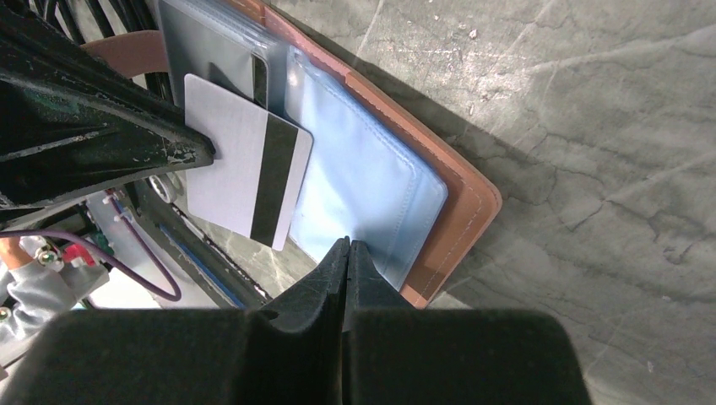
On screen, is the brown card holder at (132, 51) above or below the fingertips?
above

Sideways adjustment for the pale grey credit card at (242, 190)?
50 mm left

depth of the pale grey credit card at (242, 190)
168 mm

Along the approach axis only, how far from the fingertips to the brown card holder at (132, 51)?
82 mm

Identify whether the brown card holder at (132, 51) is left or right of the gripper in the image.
left

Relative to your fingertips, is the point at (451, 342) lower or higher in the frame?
lower

